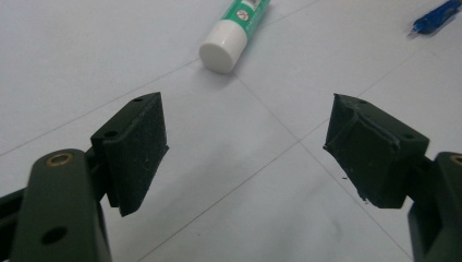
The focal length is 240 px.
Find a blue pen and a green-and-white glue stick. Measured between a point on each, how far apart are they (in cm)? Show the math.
Blue pen: pixel (435, 16), depth: about 19.3 cm
Green-and-white glue stick: pixel (234, 33), depth: about 15.6 cm
Difference across the image: about 16.8 cm
Depth difference = 19.3 - 15.6 = 3.7 cm
Straight-line distance = sqrt(difference across the image^2 + depth difference^2) = sqrt(16.8^2 + 3.7^2) = 17.2 cm
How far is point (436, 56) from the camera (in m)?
0.186
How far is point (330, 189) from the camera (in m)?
0.132
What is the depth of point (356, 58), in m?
0.182
